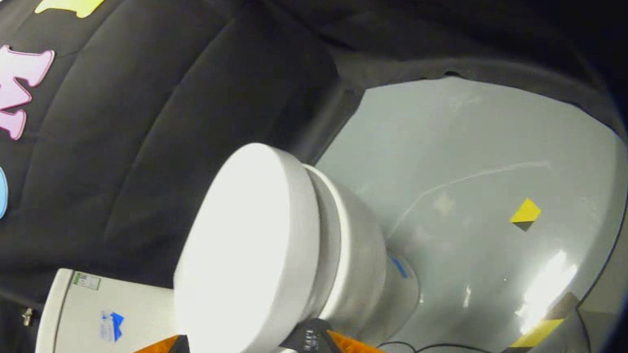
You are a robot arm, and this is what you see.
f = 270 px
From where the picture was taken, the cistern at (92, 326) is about 11.2 inches away.
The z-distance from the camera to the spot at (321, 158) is 37.7 inches.
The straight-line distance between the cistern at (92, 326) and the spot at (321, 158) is 34.7 inches.
